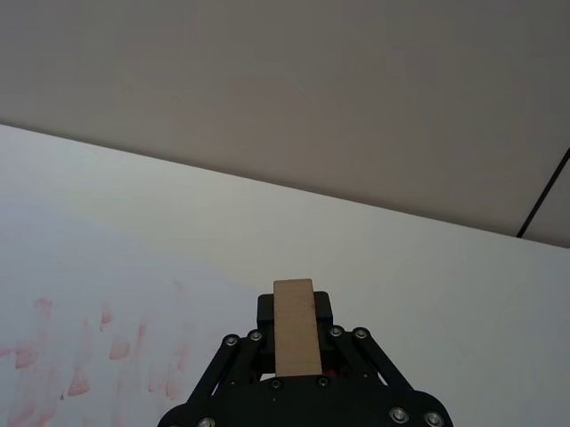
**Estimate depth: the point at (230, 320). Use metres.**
Roughly 0.256 m

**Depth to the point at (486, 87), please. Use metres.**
Roughly 0.272 m

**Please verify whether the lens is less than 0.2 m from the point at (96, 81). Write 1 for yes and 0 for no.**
0

